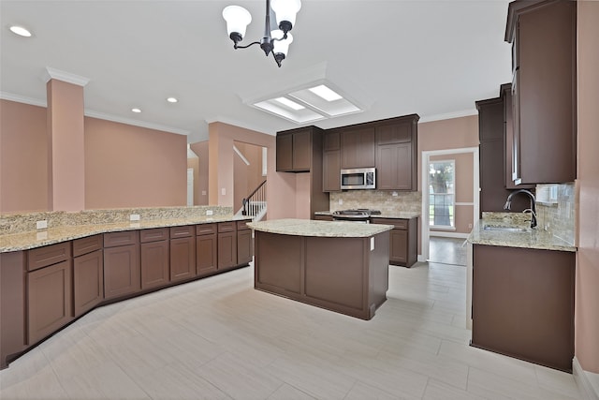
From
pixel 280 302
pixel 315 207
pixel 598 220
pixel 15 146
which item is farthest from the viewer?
pixel 315 207

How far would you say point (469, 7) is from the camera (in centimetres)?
210

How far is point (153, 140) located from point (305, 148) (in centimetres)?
324

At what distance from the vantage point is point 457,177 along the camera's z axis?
7949 millimetres

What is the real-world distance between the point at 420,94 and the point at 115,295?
185 inches

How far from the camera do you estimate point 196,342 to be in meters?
2.29

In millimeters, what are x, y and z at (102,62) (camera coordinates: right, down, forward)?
(-2149, -1501, 2957)

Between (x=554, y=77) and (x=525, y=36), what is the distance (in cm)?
38

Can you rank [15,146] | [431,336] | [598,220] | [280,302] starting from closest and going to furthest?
1. [598,220]
2. [431,336]
3. [280,302]
4. [15,146]

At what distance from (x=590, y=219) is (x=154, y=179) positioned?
644 cm

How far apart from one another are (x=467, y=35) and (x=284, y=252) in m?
2.84

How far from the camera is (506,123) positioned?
343 centimetres

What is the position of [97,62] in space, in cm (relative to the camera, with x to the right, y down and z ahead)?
(-220, -150, 296)

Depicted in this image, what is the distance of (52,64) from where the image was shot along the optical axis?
2.98 meters

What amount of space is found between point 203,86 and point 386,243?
307 centimetres

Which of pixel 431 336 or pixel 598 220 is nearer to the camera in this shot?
pixel 598 220

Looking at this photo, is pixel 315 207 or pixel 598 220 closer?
pixel 598 220

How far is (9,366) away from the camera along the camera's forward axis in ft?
6.48

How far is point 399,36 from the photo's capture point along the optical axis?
8.07ft

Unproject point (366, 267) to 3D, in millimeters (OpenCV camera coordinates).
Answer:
(674, 679, 2730)

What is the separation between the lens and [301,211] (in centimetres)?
682

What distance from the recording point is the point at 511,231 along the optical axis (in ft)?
9.07

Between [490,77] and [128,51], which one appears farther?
[490,77]
